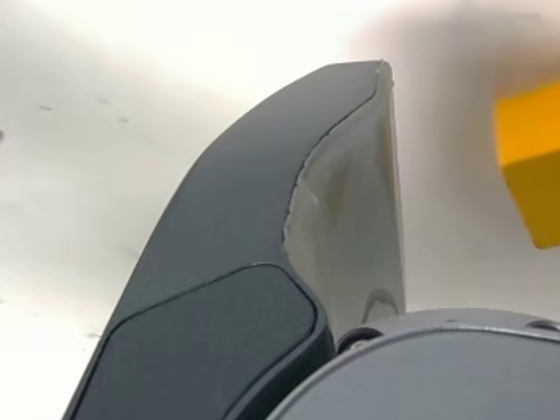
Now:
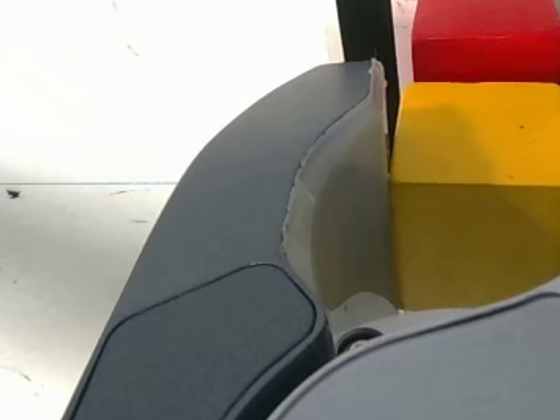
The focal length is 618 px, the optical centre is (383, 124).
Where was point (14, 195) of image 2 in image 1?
out of view
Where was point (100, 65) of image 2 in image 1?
out of view
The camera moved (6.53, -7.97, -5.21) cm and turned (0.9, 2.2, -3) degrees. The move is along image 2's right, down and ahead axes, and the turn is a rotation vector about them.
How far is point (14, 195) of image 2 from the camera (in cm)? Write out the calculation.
Match in image 1: out of view, so can't triangulate
Depth by eye: about 26.5 cm
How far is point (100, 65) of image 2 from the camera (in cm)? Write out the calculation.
Match in image 1: out of view, so can't triangulate
Depth by eye: about 22.5 cm
